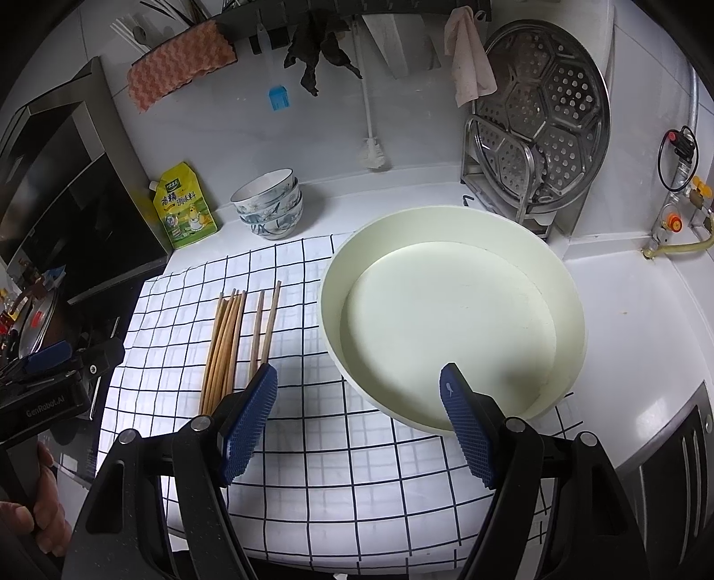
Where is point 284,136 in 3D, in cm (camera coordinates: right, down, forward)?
(-13.6, -31.0, 42.4)

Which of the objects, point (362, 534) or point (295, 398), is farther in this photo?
point (295, 398)

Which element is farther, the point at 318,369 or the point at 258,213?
the point at 258,213

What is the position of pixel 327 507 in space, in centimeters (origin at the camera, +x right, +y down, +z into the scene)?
(-3.0, 19.7, 21.2)

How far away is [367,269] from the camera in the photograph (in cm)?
35.8

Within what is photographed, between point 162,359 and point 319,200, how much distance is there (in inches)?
16.37

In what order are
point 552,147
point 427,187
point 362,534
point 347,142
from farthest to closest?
point 427,187 > point 347,142 > point 552,147 > point 362,534

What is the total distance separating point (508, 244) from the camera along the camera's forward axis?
1.060 feet

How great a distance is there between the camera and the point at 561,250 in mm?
350

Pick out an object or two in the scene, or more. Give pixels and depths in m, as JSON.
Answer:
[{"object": "basin", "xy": [451, 325], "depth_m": 0.293}]

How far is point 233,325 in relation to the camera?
0.36m

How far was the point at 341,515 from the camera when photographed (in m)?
0.20

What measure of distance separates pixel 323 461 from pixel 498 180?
0.48m

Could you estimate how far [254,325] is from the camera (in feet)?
1.17

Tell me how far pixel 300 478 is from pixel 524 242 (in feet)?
1.25

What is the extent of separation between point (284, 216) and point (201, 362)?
0.845 ft

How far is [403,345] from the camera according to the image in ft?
0.94

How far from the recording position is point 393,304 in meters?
0.32
